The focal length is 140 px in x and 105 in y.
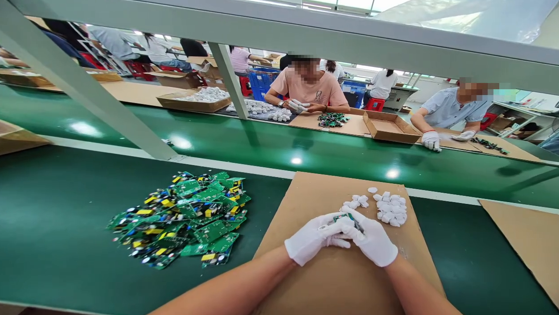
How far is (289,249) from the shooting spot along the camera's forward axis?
24.1cm

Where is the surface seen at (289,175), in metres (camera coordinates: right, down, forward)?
(0.035, 0.079, 0.476)

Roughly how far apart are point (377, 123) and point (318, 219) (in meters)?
0.991

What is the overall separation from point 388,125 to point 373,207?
85.4 centimetres

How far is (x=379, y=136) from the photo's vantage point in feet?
1.944

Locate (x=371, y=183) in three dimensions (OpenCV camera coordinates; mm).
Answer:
(291, 115, 384)

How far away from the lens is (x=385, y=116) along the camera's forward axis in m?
0.817

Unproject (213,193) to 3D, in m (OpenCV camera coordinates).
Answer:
(-0.140, 0.110, 0.401)

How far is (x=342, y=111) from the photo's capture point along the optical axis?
36.55 inches

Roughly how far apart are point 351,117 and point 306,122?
0.356 meters

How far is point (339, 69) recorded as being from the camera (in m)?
2.383

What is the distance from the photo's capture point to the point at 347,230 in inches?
8.86

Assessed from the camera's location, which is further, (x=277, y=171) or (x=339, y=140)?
(x=339, y=140)

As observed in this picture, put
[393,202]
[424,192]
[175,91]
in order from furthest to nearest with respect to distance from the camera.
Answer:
[175,91], [424,192], [393,202]

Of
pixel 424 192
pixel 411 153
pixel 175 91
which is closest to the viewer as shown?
pixel 424 192

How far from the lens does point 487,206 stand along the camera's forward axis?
232mm

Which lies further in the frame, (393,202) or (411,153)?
(411,153)

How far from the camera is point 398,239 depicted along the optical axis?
0.253 metres

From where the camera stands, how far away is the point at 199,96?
106.7 centimetres

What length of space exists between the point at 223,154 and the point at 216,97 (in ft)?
1.786

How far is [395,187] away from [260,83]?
3.463 metres

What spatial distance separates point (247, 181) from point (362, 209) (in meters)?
0.364

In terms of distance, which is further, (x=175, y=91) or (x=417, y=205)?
(x=175, y=91)
